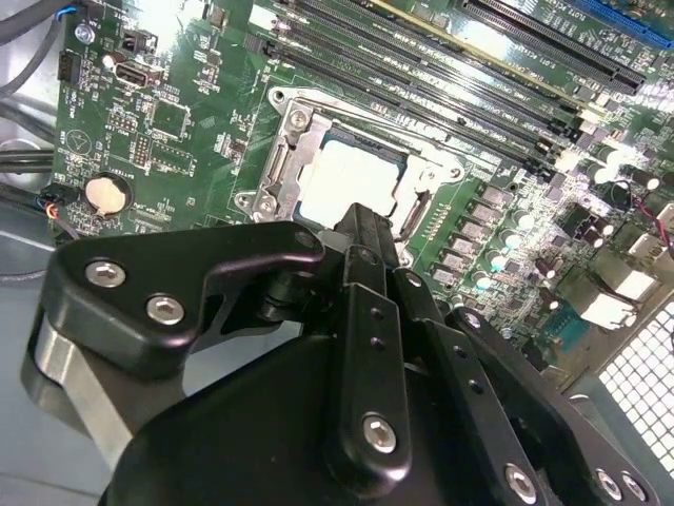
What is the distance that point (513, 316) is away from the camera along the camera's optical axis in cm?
25.7

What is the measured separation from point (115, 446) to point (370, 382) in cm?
4.1

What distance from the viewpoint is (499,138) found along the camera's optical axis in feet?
0.668

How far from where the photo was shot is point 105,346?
0.066 metres

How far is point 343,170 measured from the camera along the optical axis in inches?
8.05

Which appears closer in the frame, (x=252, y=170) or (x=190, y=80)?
(x=190, y=80)

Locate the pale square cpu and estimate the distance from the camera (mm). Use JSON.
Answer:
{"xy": [348, 174], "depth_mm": 205}

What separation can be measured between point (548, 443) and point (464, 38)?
6.46 inches

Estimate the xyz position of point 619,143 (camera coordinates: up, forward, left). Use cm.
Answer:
(5.3, 20.5, -14.2)

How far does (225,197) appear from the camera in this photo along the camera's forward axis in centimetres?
22.1

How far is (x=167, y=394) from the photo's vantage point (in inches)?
2.68

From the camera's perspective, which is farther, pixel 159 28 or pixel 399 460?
pixel 159 28

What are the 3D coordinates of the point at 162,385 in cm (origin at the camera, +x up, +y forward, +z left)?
(-2.2, 6.9, 2.9)

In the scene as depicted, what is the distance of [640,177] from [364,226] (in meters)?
0.159

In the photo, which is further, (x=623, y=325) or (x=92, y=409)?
(x=623, y=325)

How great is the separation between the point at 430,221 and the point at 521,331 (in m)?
0.101

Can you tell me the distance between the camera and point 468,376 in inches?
3.36

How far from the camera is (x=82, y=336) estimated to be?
0.219 ft
